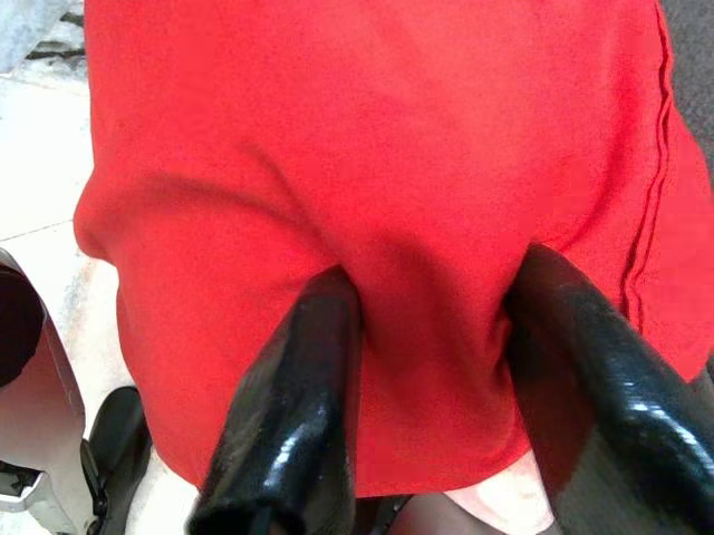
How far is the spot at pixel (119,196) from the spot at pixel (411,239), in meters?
About 0.10 m apart.
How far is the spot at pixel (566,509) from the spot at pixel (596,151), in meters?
About 0.08 m apart.
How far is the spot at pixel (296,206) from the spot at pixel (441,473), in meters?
About 0.07 m apart.
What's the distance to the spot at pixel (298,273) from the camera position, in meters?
Its depth is about 0.10 m.
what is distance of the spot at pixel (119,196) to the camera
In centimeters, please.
Maybe 14 cm.
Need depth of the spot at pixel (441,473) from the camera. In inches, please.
The spot at pixel (441,473) sits about 4 in away.
